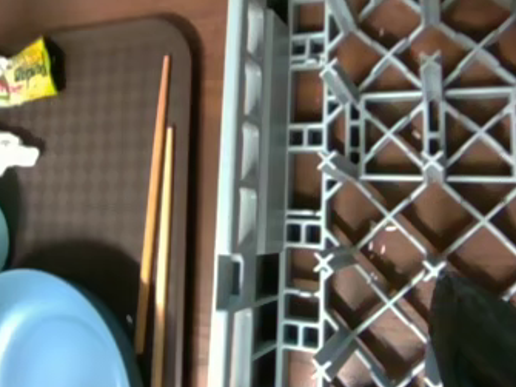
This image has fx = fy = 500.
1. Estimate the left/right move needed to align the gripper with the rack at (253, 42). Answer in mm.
right: 27
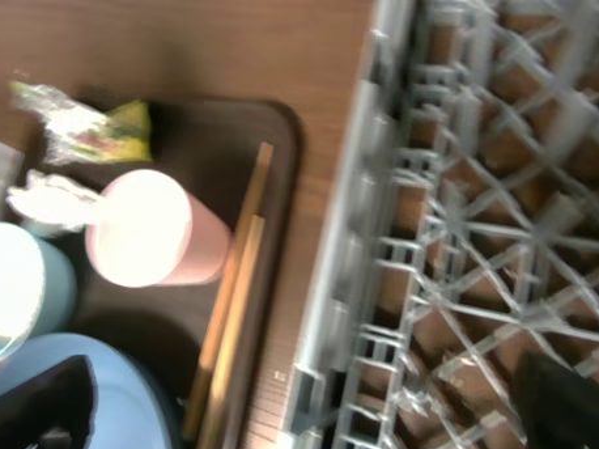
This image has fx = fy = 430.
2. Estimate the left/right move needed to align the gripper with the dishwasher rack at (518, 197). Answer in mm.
right: 142
